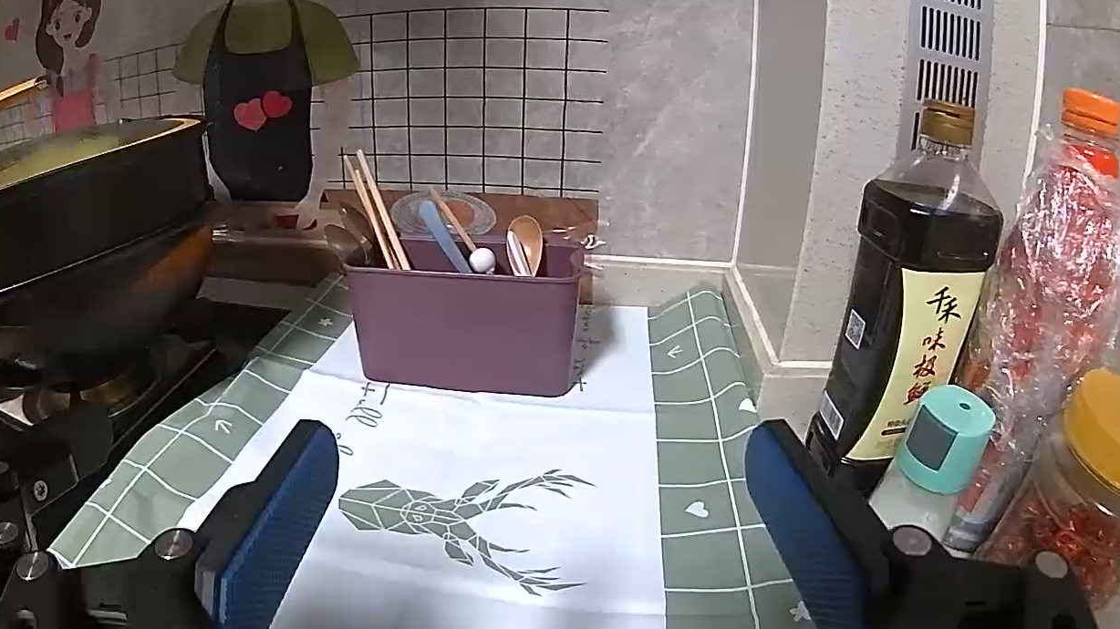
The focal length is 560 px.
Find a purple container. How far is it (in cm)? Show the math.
Location: (430, 327)
Edges: (352, 303), (575, 318)
Size in pixels = sqrt((575 - 352)^2 + (318 - 303)^2) = 224 px
Actual size ≈ 17.8 cm
Depth = focal length * actual size / size in pixels = 560 * 17.8 / 224 = 44.5 cm
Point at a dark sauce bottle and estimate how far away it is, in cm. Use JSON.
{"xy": [927, 216], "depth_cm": 24.5}
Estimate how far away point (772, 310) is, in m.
0.425
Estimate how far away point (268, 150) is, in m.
0.591
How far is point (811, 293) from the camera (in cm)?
37.1
